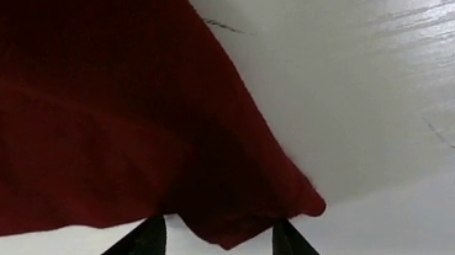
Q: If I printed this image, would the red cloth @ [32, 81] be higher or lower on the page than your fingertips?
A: higher
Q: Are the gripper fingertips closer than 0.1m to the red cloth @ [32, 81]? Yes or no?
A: yes
